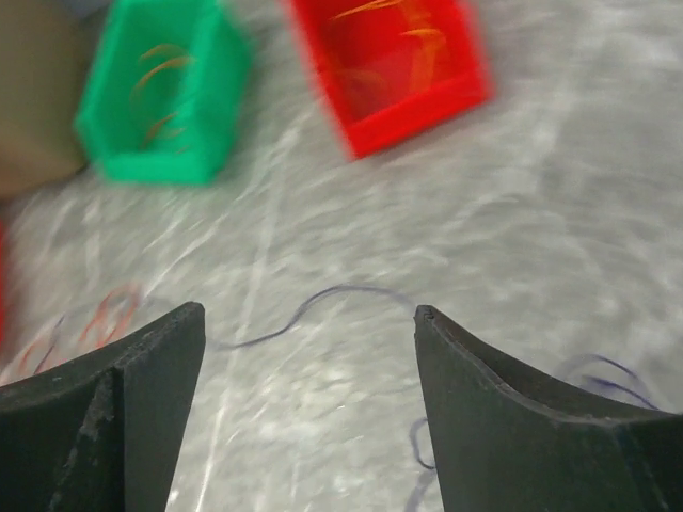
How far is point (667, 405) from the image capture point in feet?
0.996

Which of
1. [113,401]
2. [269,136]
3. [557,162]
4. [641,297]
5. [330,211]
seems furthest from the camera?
[269,136]

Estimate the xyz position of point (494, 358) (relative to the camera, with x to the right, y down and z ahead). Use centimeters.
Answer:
(3.2, 2.1, 9.7)

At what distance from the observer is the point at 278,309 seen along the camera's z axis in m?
0.396

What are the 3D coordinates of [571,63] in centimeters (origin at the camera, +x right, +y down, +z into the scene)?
(18.7, -15.7, 38.1)

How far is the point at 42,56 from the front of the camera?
46.8cm

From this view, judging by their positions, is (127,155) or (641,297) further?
(127,155)

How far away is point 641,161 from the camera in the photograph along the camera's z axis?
1.138ft

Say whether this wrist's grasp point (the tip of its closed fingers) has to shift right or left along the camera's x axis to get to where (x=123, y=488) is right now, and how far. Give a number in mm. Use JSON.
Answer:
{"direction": "left", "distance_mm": 31}

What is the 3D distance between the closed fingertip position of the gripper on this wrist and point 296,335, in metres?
0.243

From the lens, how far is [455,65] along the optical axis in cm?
37.2

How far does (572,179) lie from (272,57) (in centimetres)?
30.8

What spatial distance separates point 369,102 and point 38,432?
396mm

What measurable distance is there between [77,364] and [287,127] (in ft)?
1.245

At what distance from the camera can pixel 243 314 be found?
403mm

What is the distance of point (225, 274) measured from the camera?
419 millimetres

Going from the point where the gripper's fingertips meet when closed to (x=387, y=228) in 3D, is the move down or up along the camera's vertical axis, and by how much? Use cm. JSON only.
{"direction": "up", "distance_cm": 4.1}

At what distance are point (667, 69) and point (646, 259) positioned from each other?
0.500ft

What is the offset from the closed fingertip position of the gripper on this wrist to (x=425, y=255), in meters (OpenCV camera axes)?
(0.077, -0.018, 0.224)

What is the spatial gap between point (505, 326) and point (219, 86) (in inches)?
12.90

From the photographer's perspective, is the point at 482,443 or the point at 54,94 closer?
the point at 482,443

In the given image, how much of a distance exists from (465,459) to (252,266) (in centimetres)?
33.8

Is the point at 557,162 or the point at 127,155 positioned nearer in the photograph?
the point at 557,162

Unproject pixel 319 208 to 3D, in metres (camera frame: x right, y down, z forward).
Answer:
(-0.020, -0.042, 0.410)

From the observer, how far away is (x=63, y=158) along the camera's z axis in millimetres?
470

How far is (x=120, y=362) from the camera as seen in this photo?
3.57 inches

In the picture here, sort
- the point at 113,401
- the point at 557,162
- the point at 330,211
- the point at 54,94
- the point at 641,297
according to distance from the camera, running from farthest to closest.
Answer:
1. the point at 54,94
2. the point at 330,211
3. the point at 557,162
4. the point at 641,297
5. the point at 113,401
